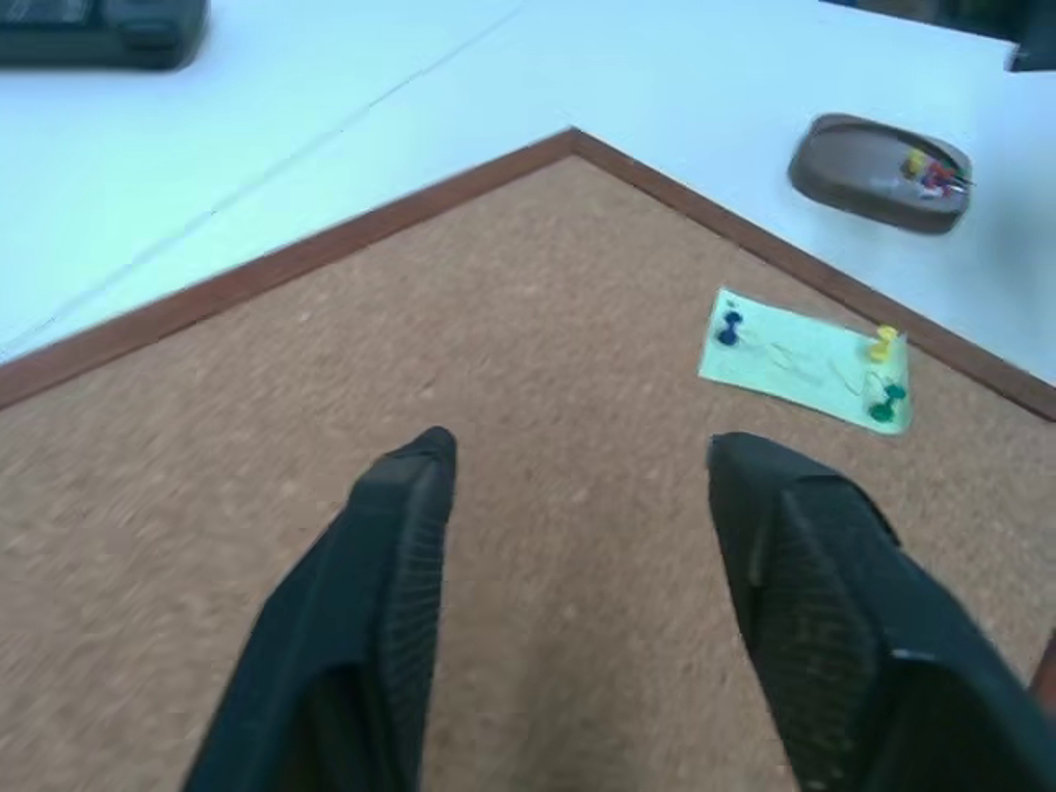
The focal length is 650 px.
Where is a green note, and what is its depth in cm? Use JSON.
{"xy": [789, 355], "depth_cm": 24.4}
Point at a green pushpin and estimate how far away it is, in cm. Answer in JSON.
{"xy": [881, 411], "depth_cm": 22.6}
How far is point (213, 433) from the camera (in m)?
0.197
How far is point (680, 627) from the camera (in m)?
0.170
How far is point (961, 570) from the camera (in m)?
0.188
